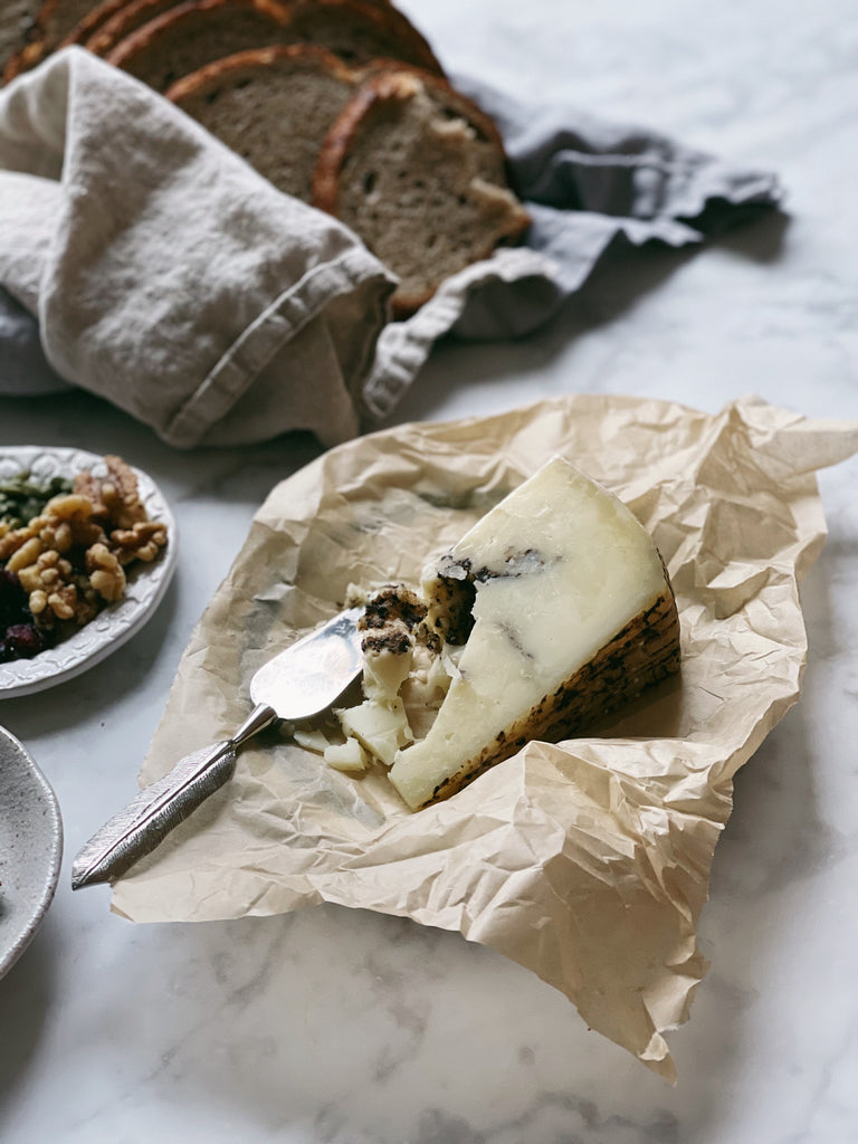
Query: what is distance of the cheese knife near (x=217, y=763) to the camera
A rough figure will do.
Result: The depth is 51 cm.
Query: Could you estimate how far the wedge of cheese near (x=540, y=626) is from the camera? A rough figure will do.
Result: That's 52 cm.
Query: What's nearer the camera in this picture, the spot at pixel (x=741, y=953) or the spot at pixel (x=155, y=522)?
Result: That's the spot at pixel (x=741, y=953).
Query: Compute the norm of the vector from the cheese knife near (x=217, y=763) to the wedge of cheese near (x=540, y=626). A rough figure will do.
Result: It's about 11 cm.
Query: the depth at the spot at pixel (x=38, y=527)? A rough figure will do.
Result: 58 cm from the camera.
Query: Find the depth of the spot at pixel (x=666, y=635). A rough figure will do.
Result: Somewhere near 52 cm.
